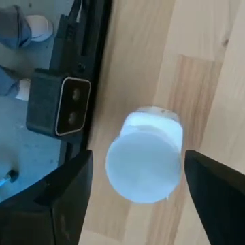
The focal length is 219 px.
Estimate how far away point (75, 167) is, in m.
0.08
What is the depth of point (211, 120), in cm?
17.9
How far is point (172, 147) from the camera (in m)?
0.11
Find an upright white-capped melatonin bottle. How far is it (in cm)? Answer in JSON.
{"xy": [145, 163], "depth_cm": 11.2}
